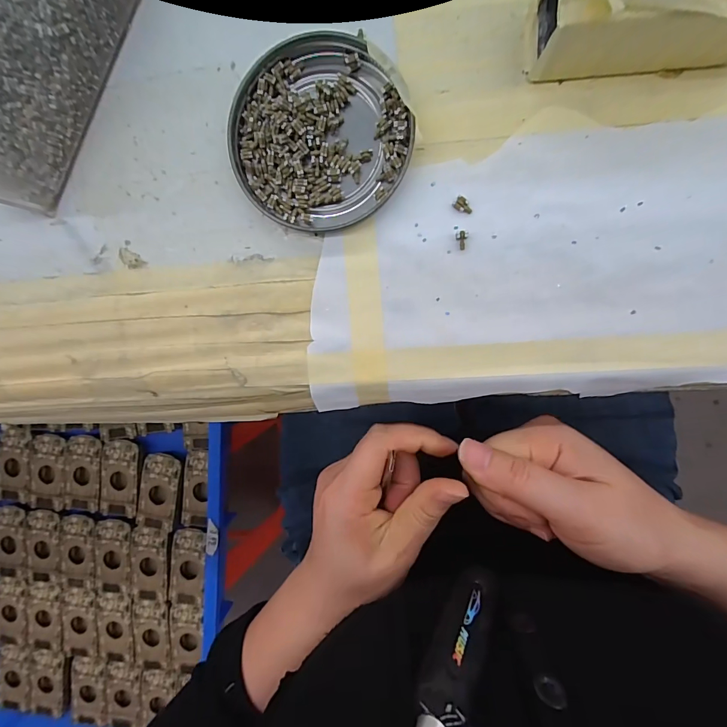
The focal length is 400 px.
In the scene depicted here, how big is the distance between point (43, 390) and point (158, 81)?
0.16m

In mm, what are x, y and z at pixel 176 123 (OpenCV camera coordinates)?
(-88, -113, 186)

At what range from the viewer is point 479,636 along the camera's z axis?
163 mm

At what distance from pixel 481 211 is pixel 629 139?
0.07 meters

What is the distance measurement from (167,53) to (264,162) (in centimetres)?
7.1

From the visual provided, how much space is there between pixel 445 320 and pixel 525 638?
138 millimetres

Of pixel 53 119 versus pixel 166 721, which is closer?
pixel 53 119

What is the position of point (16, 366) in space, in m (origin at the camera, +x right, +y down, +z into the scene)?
(-0.176, 0.001, 0.201)

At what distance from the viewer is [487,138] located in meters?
0.17

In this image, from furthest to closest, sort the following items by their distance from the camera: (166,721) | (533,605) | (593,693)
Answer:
(166,721), (533,605), (593,693)

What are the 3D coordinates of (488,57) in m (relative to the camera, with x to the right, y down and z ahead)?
(0.053, -0.129, 0.167)

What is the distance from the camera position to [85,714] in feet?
1.79

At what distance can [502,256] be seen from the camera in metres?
0.17

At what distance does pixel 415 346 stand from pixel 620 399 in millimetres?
249

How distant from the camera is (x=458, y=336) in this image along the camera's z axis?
17.8cm

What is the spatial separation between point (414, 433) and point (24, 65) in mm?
243

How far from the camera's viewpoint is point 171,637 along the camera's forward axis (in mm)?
523

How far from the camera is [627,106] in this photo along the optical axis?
0.533 ft

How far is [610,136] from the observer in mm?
164

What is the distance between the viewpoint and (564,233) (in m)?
0.17

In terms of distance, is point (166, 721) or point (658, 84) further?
point (166, 721)

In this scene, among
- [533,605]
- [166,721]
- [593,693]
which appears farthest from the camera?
[166,721]

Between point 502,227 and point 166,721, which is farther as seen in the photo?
point 166,721
